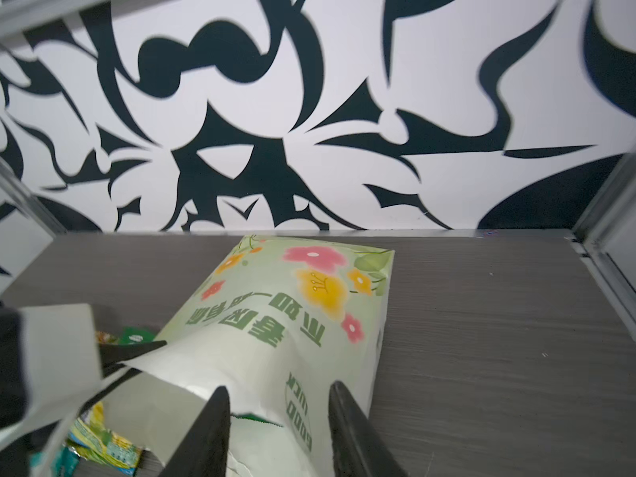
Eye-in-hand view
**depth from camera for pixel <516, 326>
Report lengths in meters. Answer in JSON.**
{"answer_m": 0.386}

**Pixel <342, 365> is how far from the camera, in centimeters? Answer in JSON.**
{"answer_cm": 19.2}

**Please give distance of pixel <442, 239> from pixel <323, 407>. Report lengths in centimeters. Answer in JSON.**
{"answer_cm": 40.5}

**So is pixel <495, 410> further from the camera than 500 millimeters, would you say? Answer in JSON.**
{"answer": false}

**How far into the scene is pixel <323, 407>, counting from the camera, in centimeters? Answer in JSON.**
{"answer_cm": 16.5}

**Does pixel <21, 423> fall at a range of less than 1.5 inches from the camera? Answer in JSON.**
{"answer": false}

